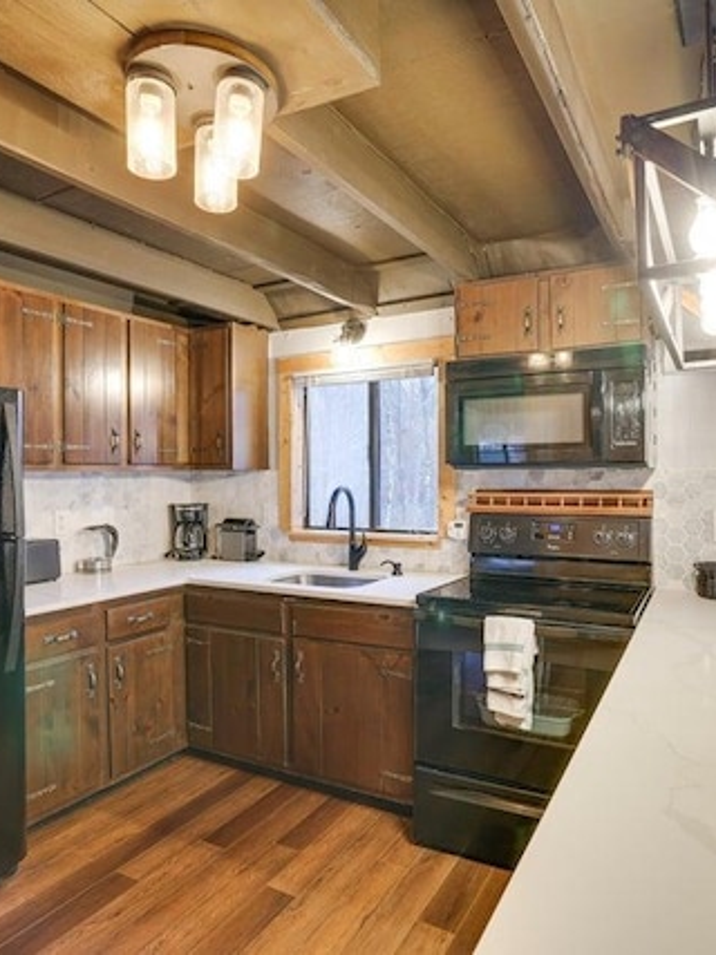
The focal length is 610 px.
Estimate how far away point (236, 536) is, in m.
3.51
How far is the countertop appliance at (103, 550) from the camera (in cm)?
320.9
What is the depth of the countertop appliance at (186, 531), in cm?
359.0
